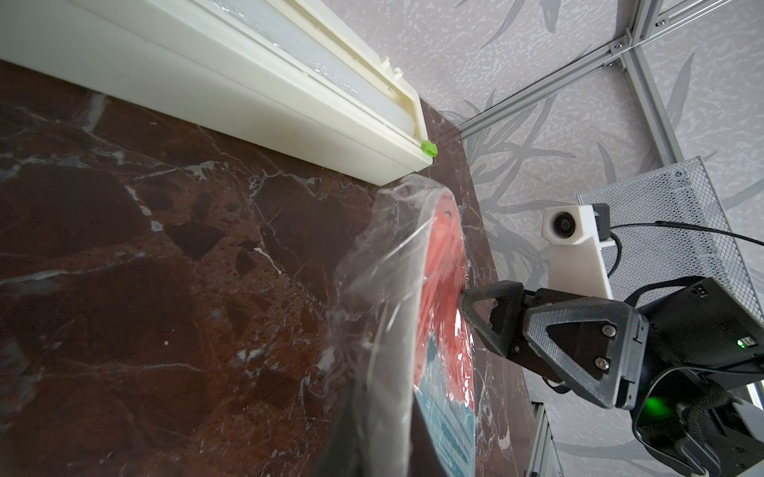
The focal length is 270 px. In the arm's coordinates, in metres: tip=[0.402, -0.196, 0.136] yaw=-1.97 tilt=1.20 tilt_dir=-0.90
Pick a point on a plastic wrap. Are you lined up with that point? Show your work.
Plastic wrap: pixel (340, 73)
Where the gripper would land if lowered straight down: (227, 388)
Offset right in the image ~ 0.001 m
Offset up in the image ~ 0.210 m
Image right, in the arm's axes = (cos(yaw), sin(yaw)) = (cos(-1.97), sin(-1.97)) = (-0.389, -0.921)
Image up, in the arm's axes = (-sin(yaw), cos(yaw)) = (0.921, -0.389)
Move = offset right * image right + offset up * image up = 0.001 * (-0.389, -0.921) + 0.210 * (0.921, -0.389) = (0.193, -0.083) m
Goal = tip + move = (0.402, -0.196) + (0.193, -0.083) = (0.595, -0.279) m
Distance to move = sqrt(0.193**2 + (-0.083)**2) = 0.210 m
Lined up (within 0.02 m)? 0.210 >= 0.02, so no
